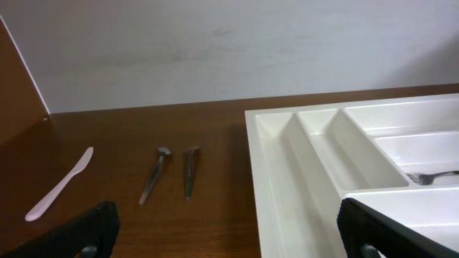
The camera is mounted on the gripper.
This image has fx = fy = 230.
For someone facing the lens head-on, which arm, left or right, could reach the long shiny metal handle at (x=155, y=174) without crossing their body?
right
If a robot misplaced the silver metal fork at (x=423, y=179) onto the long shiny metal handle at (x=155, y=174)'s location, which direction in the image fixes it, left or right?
right
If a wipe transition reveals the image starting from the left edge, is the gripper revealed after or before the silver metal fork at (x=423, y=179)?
before
